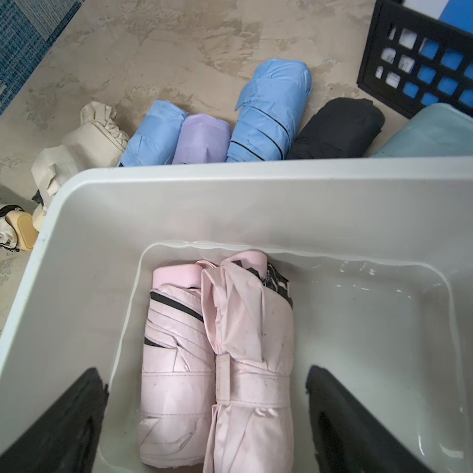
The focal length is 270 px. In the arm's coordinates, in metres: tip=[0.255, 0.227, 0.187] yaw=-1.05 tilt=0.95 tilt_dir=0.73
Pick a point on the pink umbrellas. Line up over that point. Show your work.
Pink umbrellas: pixel (179, 367)
Going straight down, the gripper lands at: (249, 379)
Error right in the image ≈ -0.062 m
Error up in the image ≈ 0.007 m
Image right, in the arm's axes = (cos(yaw), sin(yaw)) = (cos(-1.05), sin(-1.05)) = (0.498, -0.867)
Image up, in the arm's axes = (-sin(yaw), cos(yaw)) = (0.867, 0.498)
Move = error right · image right + error up · image up = -0.062 · (0.498, -0.867) + 0.007 · (0.867, 0.498) = (-0.025, 0.057) m
Goal = tip + move = (0.255, 0.227) + (-0.025, 0.057) = (0.230, 0.284) m
Distance to move = √((-0.025)² + 0.057²) = 0.062 m
Lined up before the move (within 0.02 m)? 0.062 ≥ 0.02, so no
